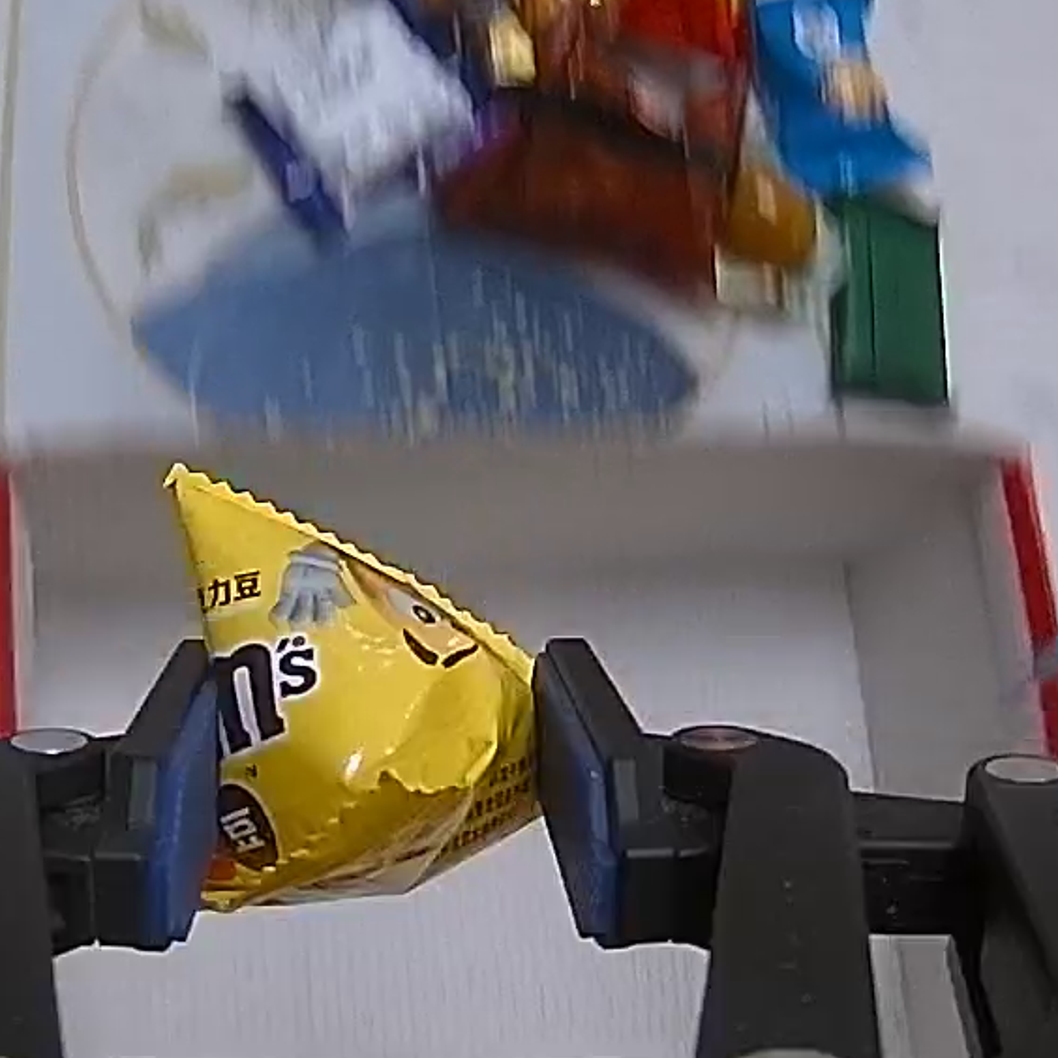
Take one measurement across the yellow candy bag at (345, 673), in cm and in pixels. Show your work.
True size ≈ 3.1 cm
Endpoints: (218, 685), (527, 656)
Size in pixels = √((527 - 218)² + (685 - 656)²) = 310 px
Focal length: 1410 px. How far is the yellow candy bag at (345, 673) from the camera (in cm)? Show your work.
Distance from the camera = focal length · true size / size in pixels = 1410 · 3.1 / 310 = 14.1 cm
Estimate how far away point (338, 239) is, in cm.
48.3
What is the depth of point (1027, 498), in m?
0.368
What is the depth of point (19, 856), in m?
0.085
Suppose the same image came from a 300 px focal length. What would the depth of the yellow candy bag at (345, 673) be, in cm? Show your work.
Distance from the camera = focal length · true size / size in pixels = 300 · 3.1 / 310 = 3.0 cm
